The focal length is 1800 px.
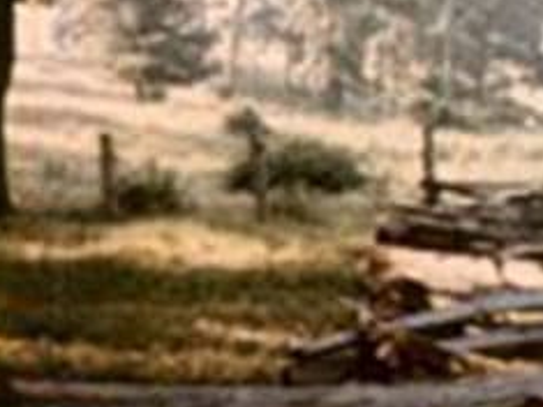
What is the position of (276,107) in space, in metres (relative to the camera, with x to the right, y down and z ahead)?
(0.20, -3.92, 74.16)

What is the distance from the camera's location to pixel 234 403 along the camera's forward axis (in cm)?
704

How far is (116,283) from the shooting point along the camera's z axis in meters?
18.7

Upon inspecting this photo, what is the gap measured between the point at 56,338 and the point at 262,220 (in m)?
11.8

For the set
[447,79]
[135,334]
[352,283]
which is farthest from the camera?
[447,79]

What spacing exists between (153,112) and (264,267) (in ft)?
145

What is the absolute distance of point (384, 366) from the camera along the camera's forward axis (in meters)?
9.55

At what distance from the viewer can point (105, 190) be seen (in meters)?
28.3

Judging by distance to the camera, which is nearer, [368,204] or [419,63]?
[368,204]

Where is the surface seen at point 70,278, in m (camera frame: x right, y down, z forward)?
(-2.09, 0.79, 18.90)

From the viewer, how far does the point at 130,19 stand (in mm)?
72269

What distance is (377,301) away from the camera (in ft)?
40.1

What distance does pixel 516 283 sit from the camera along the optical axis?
10.7 m

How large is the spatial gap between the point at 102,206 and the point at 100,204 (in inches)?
43.3

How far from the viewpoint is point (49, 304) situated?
55.3 ft

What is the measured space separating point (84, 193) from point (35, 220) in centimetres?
954

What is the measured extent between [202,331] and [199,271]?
4551 millimetres

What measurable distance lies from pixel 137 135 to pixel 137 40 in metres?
18.8

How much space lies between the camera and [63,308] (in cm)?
1650

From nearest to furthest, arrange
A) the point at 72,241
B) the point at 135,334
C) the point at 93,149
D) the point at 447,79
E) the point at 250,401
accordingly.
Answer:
the point at 250,401 < the point at 135,334 < the point at 72,241 < the point at 93,149 < the point at 447,79

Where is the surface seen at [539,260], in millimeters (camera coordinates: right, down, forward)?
(1664, 349, 11112)

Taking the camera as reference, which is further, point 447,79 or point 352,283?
point 447,79
